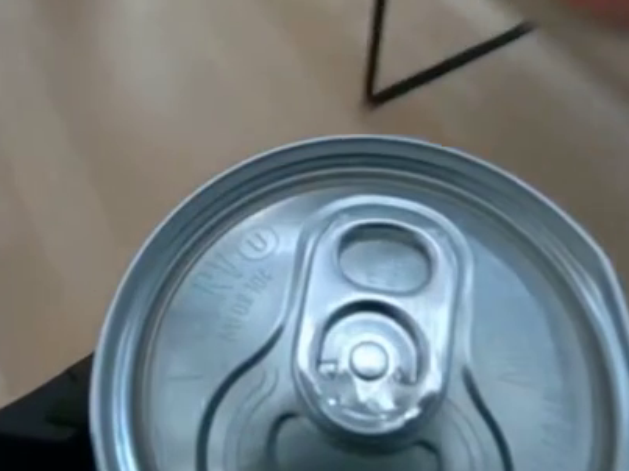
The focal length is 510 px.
From this vantage point, how far off is the surface at (200, 336), in inches? Number only.
Answer: 2.4
The surface at (417, 47) closer than 41 inches to the lens? True or false?
Answer: true
Looking at this photo, what's the depth of the surface at (531, 11), in inches? Number only.
Answer: 17.5
distance camera the surface at (3, 331)
(in inches) Number only.
Answer: 11.6
Estimate the distance from the camera to the surface at (433, 130). (in inches) Number only.
Answer: 14.8
Who's farther from the camera here, the surface at (609, 7) or the surface at (592, 158)?
Answer: surface at (609, 7)
